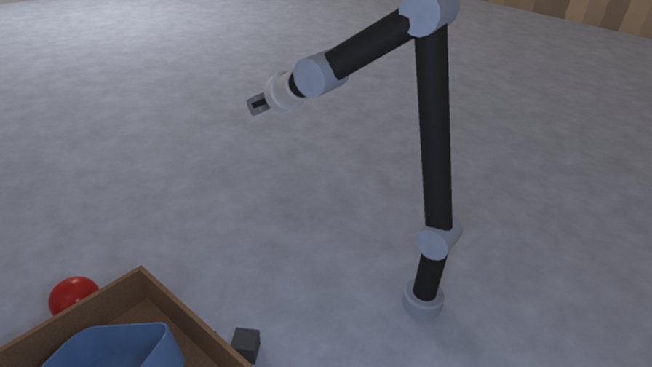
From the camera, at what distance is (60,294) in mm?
688

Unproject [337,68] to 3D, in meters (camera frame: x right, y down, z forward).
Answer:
(0.015, -0.154, 0.576)

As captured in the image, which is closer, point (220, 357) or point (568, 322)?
point (220, 357)

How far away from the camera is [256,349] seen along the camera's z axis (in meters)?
0.676

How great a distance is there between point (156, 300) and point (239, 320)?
147 mm

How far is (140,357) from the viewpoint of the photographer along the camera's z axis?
637mm

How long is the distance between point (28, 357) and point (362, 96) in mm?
1216

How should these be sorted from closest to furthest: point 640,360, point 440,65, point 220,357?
point 440,65 < point 220,357 < point 640,360

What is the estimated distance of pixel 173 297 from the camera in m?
0.684

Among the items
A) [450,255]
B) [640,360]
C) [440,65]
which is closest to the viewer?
[440,65]

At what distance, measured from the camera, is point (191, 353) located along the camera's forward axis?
0.685 meters

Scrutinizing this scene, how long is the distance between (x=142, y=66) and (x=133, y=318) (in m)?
1.241

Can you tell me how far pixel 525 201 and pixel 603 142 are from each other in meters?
0.493

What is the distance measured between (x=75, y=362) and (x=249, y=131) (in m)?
0.796

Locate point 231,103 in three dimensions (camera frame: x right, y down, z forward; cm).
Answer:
(-31.8, -27.2, 145.4)

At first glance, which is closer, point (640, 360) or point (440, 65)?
point (440, 65)

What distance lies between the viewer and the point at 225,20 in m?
2.288

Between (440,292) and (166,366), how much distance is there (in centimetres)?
46.4

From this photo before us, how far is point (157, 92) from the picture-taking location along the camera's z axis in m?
1.495

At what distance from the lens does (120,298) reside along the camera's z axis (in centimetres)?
72.1

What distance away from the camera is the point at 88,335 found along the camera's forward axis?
65.0cm

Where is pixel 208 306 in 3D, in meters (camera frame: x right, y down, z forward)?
(-0.208, 0.219, 0.763)

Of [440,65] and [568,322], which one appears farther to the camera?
[568,322]
